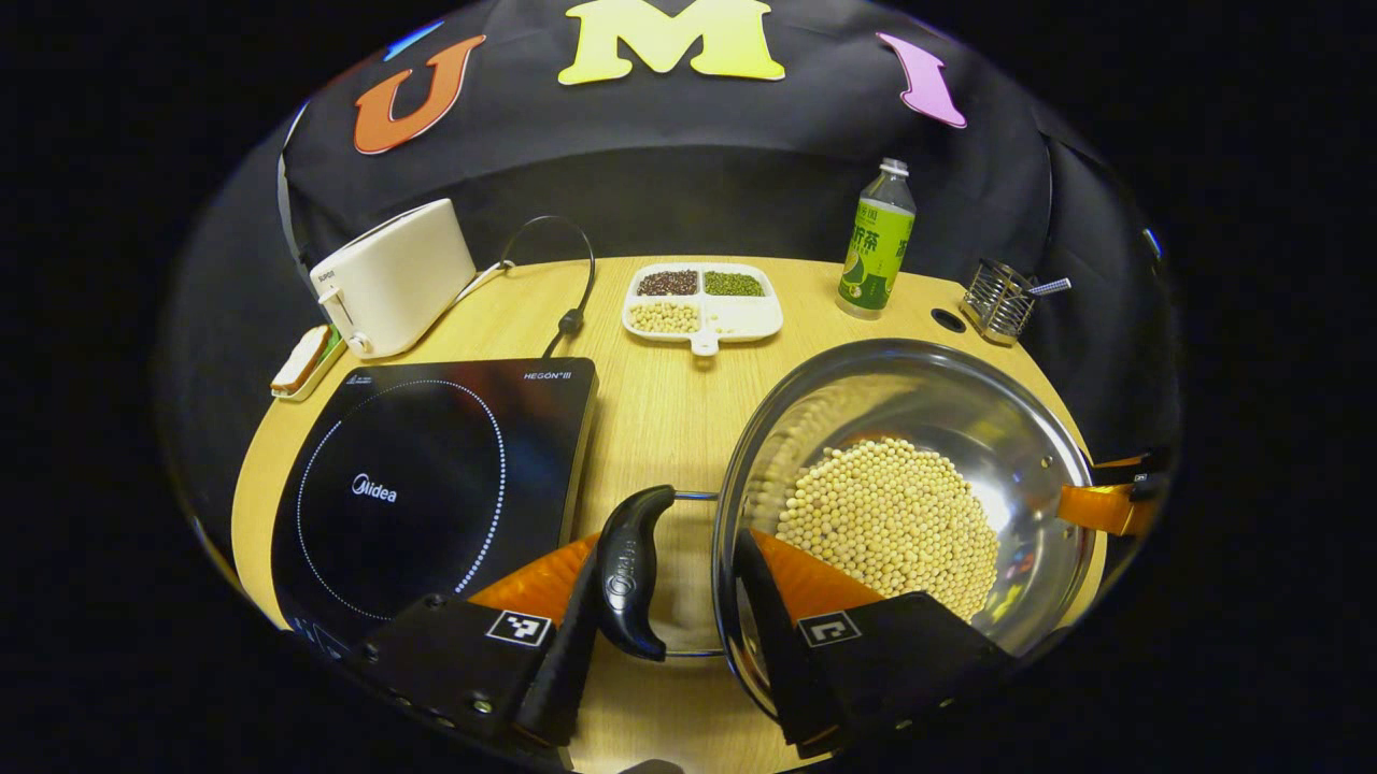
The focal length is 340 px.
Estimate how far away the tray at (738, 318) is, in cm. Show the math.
True span ≈ 15.6 cm
Opposite edges: (622, 309), (781, 309)
Span in the image = 781 − 622 = 159 px
Distance from the camera = focal length × true span / span in the image = 340 × 15.6 / 159 = 33.4 cm
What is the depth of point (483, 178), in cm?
36.6
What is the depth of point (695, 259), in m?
0.423
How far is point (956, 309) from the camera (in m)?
0.359
